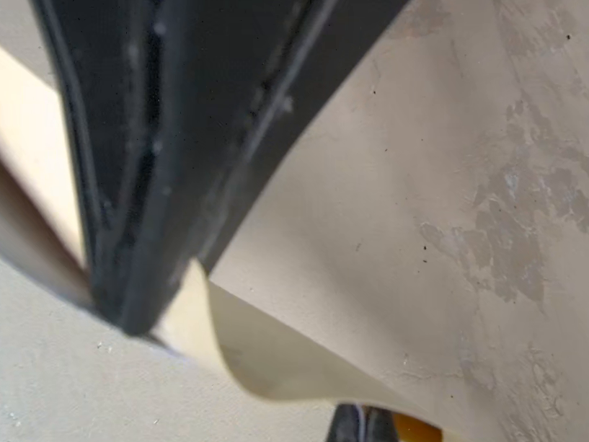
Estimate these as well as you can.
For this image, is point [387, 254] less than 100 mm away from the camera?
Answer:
Nope.
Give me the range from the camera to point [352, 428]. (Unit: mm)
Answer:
91 mm.
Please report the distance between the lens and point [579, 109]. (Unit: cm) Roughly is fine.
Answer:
43 cm.
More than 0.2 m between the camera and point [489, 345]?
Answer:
Yep.
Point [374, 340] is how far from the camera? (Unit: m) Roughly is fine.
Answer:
0.34 m.
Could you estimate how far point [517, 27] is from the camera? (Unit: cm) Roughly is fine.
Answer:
43 cm.
